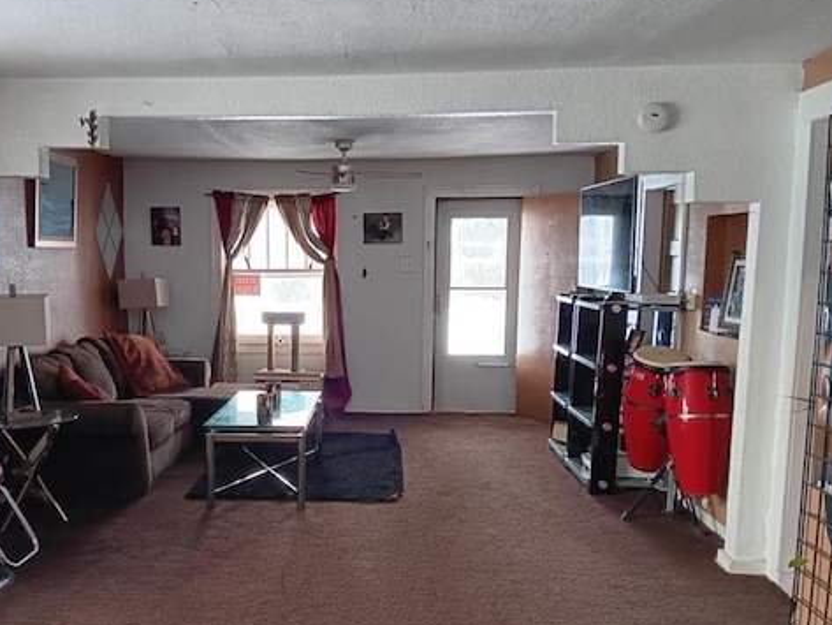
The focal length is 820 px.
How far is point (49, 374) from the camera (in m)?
4.973
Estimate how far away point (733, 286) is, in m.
4.152
